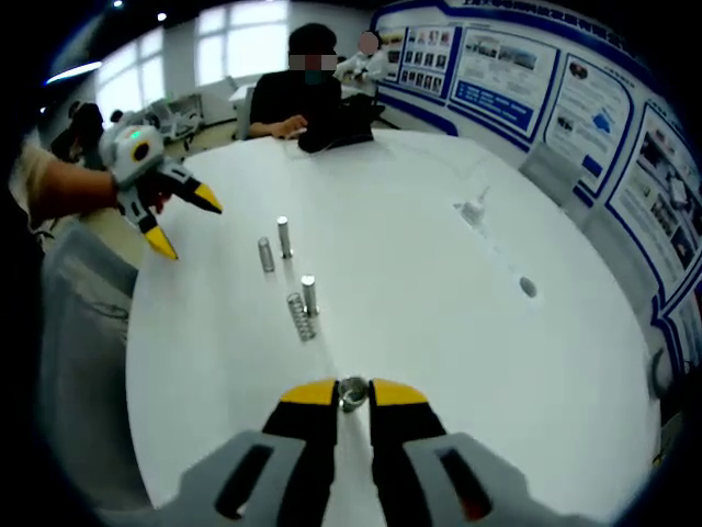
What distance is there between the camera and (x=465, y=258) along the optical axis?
0.33 meters

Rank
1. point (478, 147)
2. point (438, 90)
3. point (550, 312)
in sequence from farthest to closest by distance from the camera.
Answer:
point (438, 90)
point (478, 147)
point (550, 312)

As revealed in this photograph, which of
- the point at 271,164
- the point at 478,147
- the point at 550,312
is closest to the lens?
the point at 550,312

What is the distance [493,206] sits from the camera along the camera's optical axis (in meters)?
0.45

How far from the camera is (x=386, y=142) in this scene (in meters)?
0.62

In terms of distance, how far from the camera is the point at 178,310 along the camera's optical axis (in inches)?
8.73

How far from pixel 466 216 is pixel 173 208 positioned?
0.57 metres

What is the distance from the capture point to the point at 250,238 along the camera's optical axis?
0.31 metres

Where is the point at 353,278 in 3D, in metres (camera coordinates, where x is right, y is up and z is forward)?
(-0.001, -0.007, 0.282)

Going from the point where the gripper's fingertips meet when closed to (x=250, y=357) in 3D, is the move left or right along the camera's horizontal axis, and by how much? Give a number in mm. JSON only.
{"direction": "left", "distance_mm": 109}

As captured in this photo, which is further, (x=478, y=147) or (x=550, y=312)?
(x=478, y=147)

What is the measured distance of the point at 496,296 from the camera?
287mm

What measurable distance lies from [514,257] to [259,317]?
0.42 m

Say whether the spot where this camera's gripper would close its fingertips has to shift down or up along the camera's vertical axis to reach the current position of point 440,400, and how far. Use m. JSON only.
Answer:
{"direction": "down", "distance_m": 0.066}

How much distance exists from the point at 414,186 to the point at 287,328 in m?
0.38

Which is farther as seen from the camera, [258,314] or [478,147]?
[478,147]

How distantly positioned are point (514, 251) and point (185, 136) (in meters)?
2.90

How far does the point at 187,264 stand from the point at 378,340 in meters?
0.28

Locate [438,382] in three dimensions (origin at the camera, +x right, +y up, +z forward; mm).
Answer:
(86, -113, 208)

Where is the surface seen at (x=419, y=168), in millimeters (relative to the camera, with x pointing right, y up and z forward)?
(160, 256, 515)

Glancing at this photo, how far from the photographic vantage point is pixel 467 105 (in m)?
1.79

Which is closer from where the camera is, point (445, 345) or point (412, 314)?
point (445, 345)

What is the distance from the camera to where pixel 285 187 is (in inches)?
15.74

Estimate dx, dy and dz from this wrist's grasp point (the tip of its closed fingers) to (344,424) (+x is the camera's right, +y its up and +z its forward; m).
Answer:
(-0.013, -0.075, 0.051)

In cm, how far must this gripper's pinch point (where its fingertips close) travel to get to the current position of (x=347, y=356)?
9.7

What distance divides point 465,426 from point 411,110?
11.595 feet

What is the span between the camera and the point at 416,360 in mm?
223
